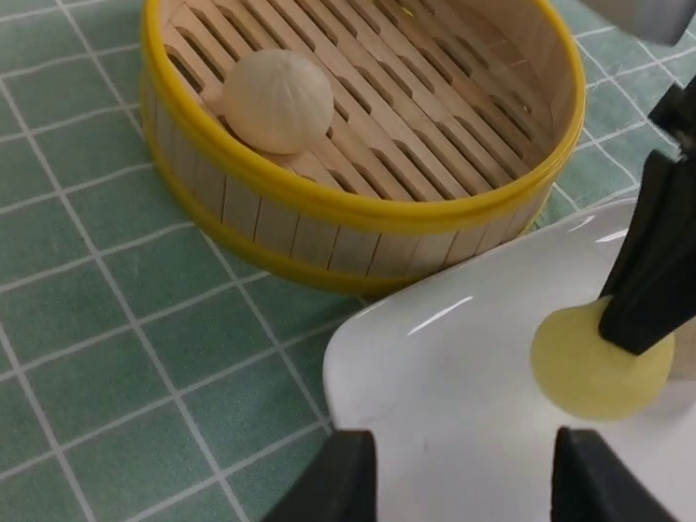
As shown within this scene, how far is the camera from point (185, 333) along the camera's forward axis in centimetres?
38.3

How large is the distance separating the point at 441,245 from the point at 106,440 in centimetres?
16.4

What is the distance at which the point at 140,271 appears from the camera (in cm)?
39.7

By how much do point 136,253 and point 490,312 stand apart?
0.169m

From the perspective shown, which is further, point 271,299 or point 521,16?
point 521,16

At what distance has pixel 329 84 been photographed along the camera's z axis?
1.366 ft

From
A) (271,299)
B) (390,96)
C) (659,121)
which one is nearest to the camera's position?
(659,121)

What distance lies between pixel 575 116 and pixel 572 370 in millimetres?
137

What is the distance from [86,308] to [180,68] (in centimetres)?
13.8

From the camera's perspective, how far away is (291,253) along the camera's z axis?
1.291 feet

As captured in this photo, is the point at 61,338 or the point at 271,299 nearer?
the point at 61,338

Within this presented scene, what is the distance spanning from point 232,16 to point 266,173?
0.148 metres

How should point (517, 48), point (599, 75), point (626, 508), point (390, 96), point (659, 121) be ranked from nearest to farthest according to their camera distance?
point (626, 508), point (659, 121), point (390, 96), point (517, 48), point (599, 75)

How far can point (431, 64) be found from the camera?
48.5cm

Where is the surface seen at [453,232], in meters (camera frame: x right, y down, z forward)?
(0.048, -0.013, 0.381)

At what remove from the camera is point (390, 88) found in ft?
1.510

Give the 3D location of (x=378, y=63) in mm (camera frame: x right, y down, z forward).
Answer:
(17, -110, 472)

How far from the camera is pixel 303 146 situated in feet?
1.336

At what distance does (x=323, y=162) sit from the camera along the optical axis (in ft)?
1.381

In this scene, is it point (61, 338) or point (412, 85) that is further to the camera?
point (412, 85)

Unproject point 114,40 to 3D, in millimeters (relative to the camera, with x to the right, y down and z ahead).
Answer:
(-126, -120, 476)

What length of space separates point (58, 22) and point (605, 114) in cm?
32.2

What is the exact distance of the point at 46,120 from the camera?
43.6 cm
